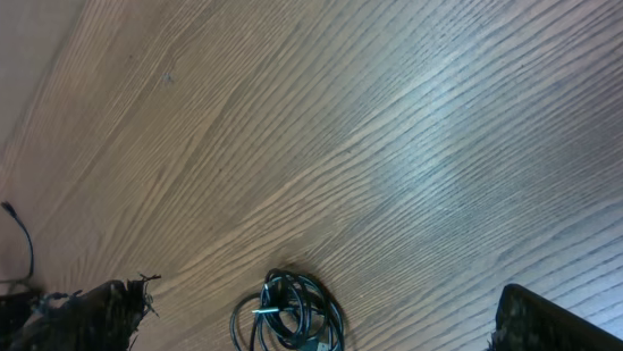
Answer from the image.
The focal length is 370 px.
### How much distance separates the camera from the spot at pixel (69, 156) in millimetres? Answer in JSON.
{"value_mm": 574}

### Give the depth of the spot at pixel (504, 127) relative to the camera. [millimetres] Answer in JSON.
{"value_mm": 295}

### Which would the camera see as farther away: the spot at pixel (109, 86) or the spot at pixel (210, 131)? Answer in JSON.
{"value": "spot at pixel (109, 86)"}

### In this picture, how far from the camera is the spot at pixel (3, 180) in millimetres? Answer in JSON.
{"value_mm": 679}

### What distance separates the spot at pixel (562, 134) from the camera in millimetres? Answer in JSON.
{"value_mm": 277}

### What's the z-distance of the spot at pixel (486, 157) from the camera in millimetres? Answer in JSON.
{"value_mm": 305}

